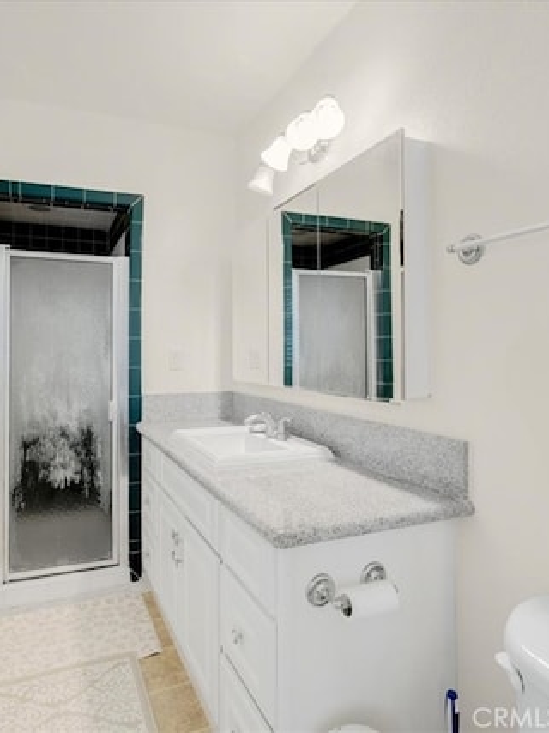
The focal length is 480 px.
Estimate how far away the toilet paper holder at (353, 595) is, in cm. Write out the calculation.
Endpoints: (307, 601), (391, 583)
Actual size ≈ 20.1 cm
Size in the image = sqrt((391 - 307)^2 + (601 - 583)^2) = 86 px
Depth = focal length * actual size / size in the image = 480 * 20.1 / 86 = 112.2 cm
